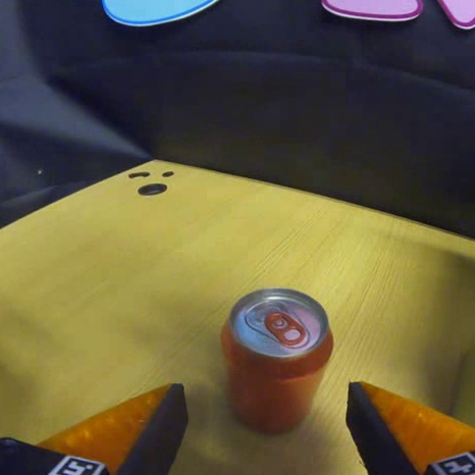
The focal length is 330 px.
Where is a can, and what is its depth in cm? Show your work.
Pixel: (275, 333)
Opposite edges: (226, 360), (327, 360)
Apparent size = 327 − 226 = 101 px
True size ≈ 5.1 cm
Distance = focal length × true size / apparent size = 330 × 5.1 / 101 = 16.7 cm
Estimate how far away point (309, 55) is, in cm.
34.9
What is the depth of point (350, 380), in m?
0.250
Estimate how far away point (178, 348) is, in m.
0.278
